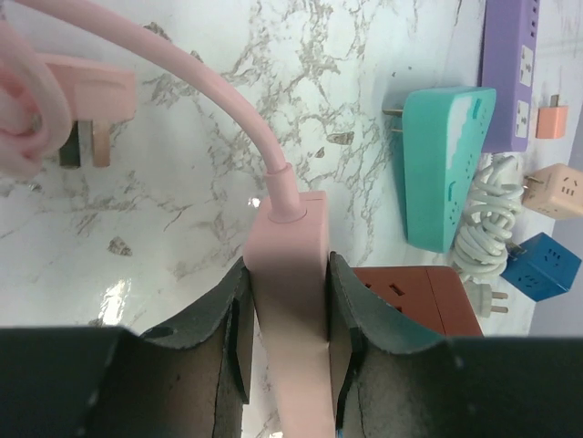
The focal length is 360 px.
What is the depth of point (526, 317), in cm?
63.9
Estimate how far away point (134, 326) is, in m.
0.163
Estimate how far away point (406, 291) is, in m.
0.162
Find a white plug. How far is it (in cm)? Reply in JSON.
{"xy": [480, 296], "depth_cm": 36.1}
